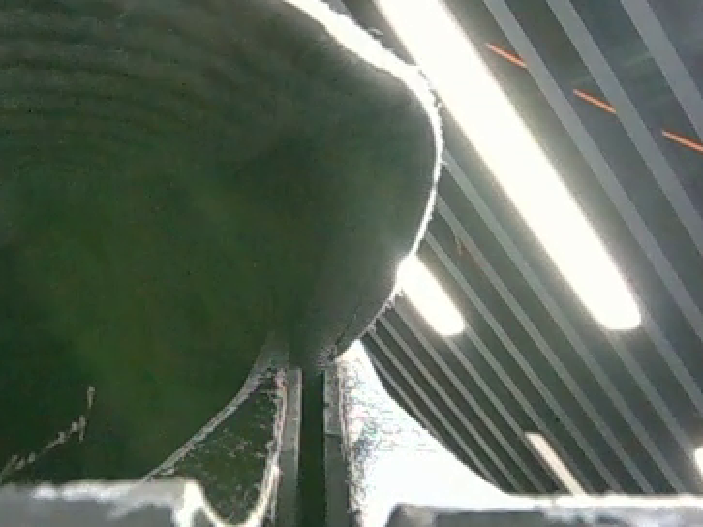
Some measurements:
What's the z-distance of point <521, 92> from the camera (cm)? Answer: It's roughly 196.3cm from the lens.
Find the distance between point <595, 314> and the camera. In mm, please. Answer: Looks like 2304mm.
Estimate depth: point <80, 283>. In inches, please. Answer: Point <80, 283> sits about 7.1in away.
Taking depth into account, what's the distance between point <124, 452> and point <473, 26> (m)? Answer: About 1.855m, straight-line.
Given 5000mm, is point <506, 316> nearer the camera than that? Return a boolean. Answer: True
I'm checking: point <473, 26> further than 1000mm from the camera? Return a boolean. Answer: True
